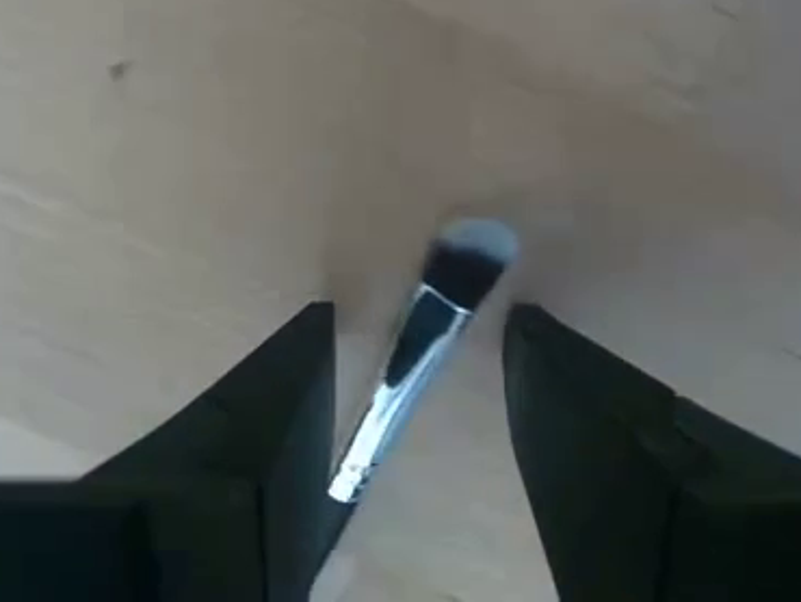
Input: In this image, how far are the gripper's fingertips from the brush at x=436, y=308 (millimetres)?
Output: Approximately 6 mm.
